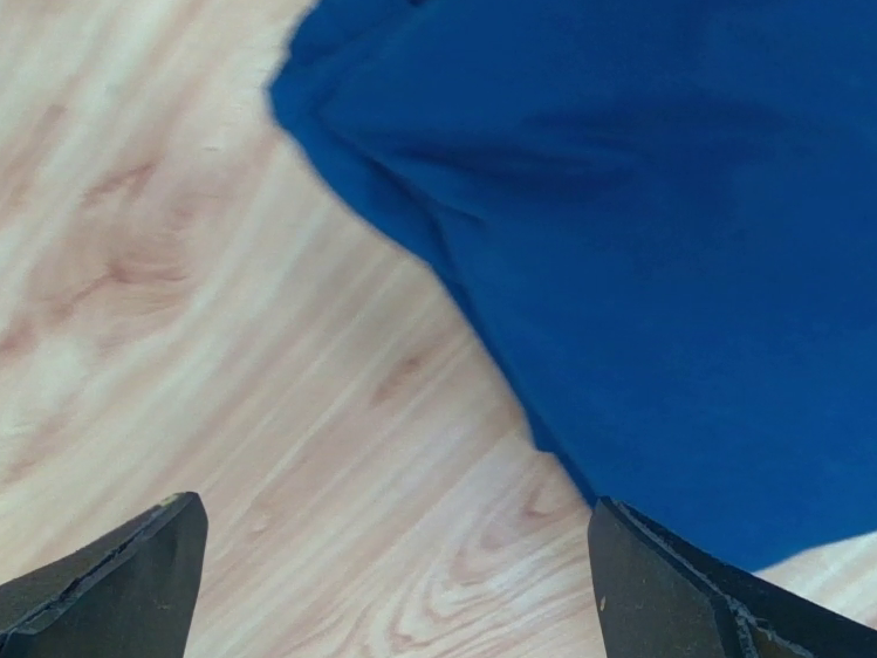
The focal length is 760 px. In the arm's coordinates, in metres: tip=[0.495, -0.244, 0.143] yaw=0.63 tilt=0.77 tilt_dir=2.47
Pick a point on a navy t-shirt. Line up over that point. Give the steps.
Navy t-shirt: pixel (785, 241)
Where the gripper would land: (489, 429)
Error right in the image ≈ 0.092 m
Error up in the image ≈ 0.064 m
Image right, in the arm's axes = (cos(yaw), sin(yaw)) = (cos(0.63), sin(0.63)) = (0.808, 0.589)
Image up, in the arm's axes = (-sin(yaw), cos(yaw)) = (-0.589, 0.808)
Move = error right · image right + error up · image up = 0.092 · (0.808, 0.589) + 0.064 · (-0.589, 0.808) = (0.037, 0.106) m
New position = tip + move = (0.495, -0.244) + (0.037, 0.106) = (0.532, -0.138) m
Distance to move = √(0.037² + 0.106²) = 0.112 m
Lined up already (within 0.02 m)? 0.112 ≥ 0.02, so no
